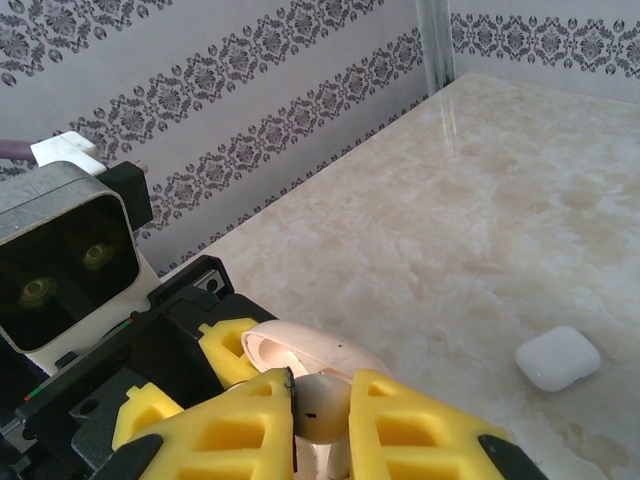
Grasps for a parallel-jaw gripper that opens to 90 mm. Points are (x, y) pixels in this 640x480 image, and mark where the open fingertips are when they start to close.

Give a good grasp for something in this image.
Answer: [[530, 334], [585, 394]]

